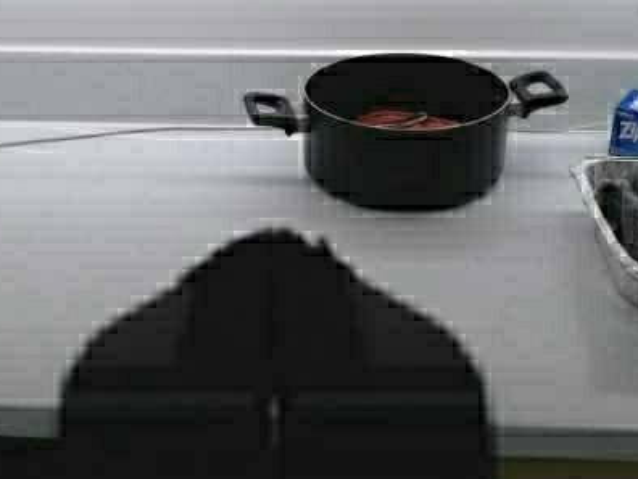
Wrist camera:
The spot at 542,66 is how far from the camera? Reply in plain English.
I'd estimate 1.29 m.
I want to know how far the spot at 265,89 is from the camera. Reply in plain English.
Close to 1.32 m.
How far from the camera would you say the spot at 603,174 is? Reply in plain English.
Estimated at 1.08 m.
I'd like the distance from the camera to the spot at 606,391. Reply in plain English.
Around 0.88 m.
